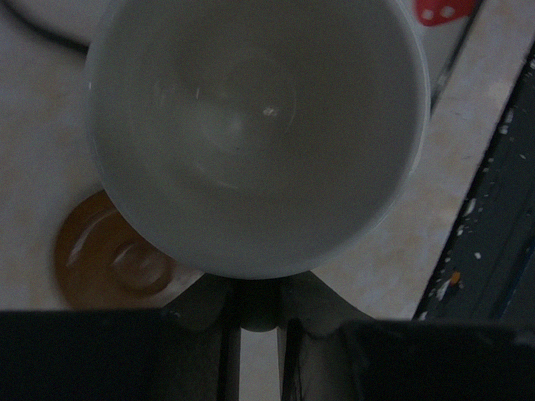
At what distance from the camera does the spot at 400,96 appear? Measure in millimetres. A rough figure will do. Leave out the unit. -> 89
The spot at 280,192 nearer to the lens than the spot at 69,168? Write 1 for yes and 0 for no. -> 1
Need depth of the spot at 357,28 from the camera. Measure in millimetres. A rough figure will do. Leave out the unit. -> 90
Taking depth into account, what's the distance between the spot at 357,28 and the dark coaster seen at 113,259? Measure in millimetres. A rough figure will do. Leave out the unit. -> 202
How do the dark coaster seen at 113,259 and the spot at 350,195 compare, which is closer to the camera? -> spot at 350,195
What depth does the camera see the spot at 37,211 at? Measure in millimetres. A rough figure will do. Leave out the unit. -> 225
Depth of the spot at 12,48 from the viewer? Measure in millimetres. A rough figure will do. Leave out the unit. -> 203
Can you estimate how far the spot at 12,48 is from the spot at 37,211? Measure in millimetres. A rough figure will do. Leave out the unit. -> 97
